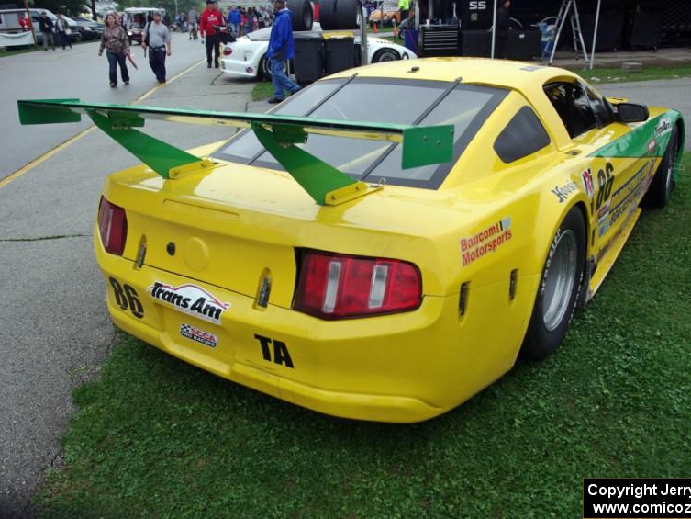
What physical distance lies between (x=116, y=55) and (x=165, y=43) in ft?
4.02

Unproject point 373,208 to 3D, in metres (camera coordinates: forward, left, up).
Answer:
(2.27, -0.10, 0.19)

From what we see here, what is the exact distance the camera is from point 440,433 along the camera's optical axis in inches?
99.0

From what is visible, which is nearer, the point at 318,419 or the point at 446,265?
the point at 446,265

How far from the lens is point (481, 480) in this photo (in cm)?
225

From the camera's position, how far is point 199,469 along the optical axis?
2.35 m

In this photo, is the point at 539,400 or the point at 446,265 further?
the point at 539,400

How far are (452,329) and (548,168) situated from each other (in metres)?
1.21

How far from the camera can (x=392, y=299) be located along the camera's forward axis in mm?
2082

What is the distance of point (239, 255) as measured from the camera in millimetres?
2356

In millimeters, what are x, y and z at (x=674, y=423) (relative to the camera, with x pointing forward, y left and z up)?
(2488, -1362, -681)

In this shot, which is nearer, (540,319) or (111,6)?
(540,319)

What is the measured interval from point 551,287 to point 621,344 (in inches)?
19.4

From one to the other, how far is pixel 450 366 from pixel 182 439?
1.16 metres

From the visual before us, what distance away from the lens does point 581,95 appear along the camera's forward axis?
376cm

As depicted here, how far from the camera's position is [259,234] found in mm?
2279

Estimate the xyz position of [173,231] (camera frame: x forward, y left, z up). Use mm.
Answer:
(2548, 711, 114)

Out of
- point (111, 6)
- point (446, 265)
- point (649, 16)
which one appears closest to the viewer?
point (446, 265)

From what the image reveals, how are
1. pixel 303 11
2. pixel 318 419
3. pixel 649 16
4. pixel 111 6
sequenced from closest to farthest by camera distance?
pixel 318 419, pixel 303 11, pixel 649 16, pixel 111 6

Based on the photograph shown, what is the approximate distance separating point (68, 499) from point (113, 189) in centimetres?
134

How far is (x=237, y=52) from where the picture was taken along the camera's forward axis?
1426 centimetres

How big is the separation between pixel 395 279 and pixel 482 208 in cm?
50

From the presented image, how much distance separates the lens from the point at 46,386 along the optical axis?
2.97 m
